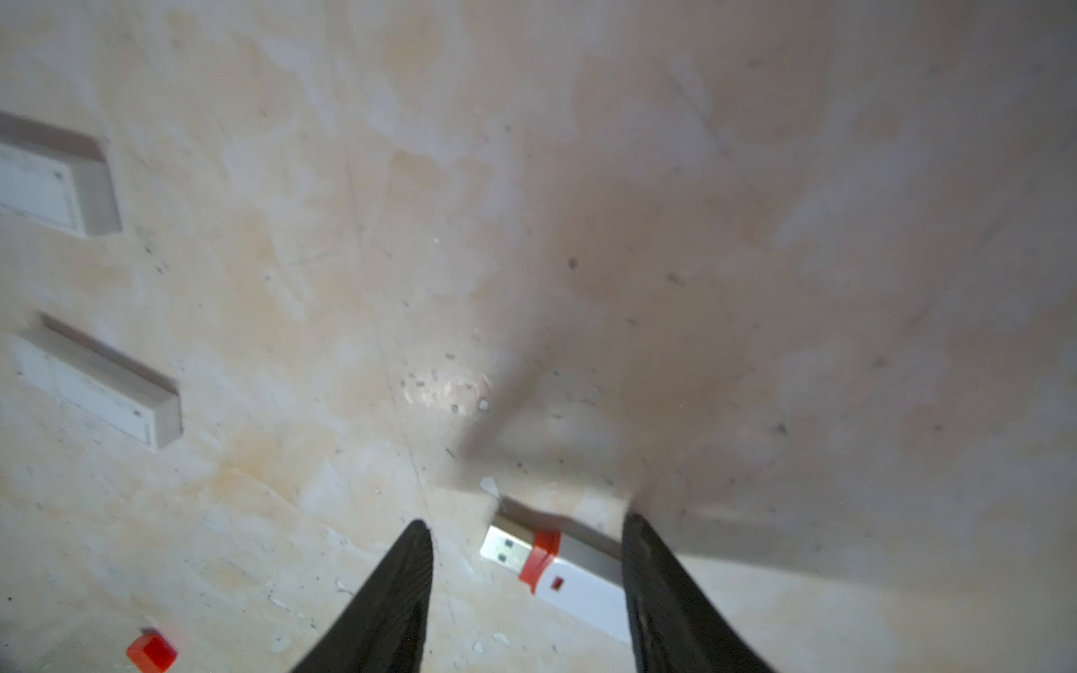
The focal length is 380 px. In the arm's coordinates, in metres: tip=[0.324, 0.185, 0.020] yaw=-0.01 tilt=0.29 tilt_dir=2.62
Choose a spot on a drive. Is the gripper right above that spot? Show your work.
Drive: pixel (573, 573)
Where the gripper would land: (538, 506)
Error right in the image: about 0.011 m
Error up in the image: about -0.016 m
Image right, in the arm's axes = (cos(yaw), sin(yaw)) = (cos(-0.01), sin(-0.01)) = (1.000, -0.010)
Image up, in the arm's axes = (-sin(yaw), cos(yaw)) = (0.010, 1.000)
Move = error right * image right + error up * image up = 0.011 * (1.000, -0.010) + (-0.016) * (0.010, 1.000) = (0.011, -0.016) m
Goal = tip + move = (0.324, 0.185) + (0.011, -0.016) = (0.335, 0.169) m
Length of the move = sqrt(0.011^2 + (-0.016)^2) = 0.019 m
Lined up (within 0.02 m)? 0.019 < 0.02, so yes
